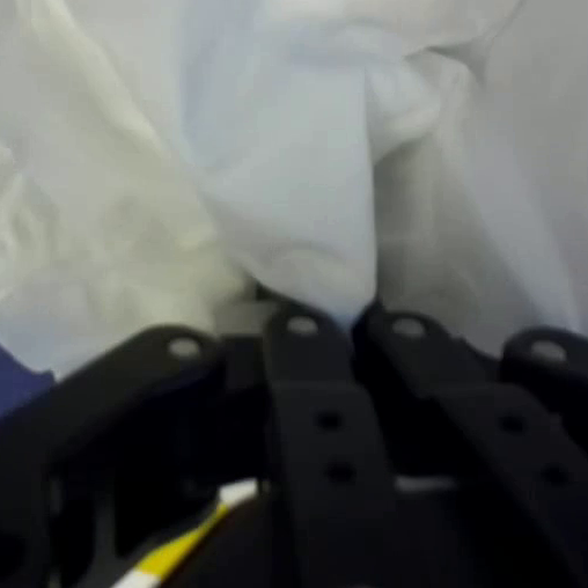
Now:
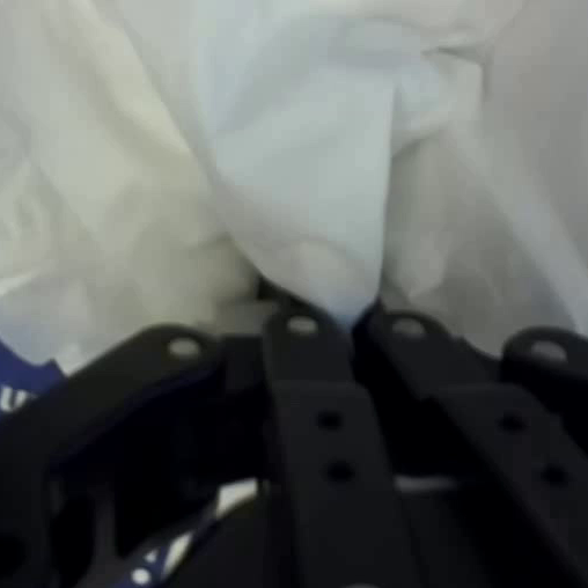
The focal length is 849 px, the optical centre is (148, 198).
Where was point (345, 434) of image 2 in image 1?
on the gripper
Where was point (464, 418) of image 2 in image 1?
on the gripper
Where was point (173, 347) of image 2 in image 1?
on the gripper
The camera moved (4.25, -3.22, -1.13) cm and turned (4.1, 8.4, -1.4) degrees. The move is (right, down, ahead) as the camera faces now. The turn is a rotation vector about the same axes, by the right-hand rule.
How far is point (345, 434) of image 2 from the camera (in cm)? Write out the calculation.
In image 1: it moves with the camera, so can't triangulate
Estimated depth ≈ 9.5 cm
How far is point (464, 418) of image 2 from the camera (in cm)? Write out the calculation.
In image 1: it moves with the camera, so can't triangulate
Estimated depth ≈ 9.8 cm
